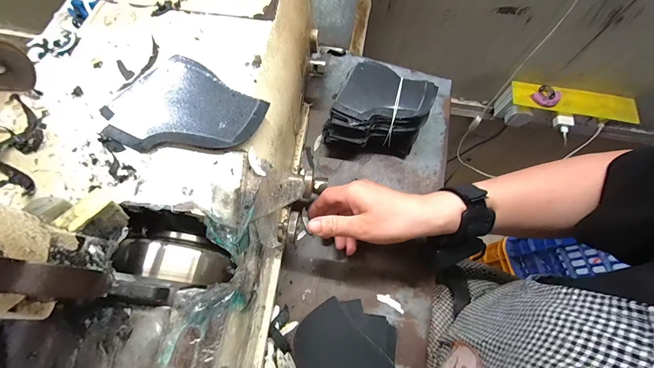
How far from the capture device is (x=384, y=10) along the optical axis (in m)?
0.574

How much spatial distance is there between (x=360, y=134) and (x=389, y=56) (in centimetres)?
36.2

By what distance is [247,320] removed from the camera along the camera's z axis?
247mm

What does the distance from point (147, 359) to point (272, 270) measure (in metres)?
0.152

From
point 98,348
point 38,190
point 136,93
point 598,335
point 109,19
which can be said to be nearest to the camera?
point 598,335

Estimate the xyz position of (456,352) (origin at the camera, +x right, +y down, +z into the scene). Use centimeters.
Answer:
(12.0, 15.5, 26.5)

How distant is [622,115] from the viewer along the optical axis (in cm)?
63.2

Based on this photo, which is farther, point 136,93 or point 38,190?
point 136,93

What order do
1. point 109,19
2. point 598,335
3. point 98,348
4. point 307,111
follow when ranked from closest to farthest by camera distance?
point 598,335 → point 98,348 → point 109,19 → point 307,111

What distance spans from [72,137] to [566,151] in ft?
3.346

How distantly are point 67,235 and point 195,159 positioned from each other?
106 millimetres

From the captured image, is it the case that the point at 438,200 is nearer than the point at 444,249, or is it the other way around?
the point at 438,200

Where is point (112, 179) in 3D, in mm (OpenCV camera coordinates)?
(-171, -4, 230)

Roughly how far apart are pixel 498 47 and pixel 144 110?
0.665 meters

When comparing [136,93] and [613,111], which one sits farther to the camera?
[613,111]

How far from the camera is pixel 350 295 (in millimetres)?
340

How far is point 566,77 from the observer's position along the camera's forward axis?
2.338 ft

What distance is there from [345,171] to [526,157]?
0.745 meters

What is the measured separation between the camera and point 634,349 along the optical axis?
0.468 ft

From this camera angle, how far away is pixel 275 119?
11.53 inches

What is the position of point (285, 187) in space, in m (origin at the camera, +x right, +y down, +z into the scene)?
(-0.040, 0.003, 0.276)

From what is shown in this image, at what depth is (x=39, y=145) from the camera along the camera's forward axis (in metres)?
0.238

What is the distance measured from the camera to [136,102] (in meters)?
0.259
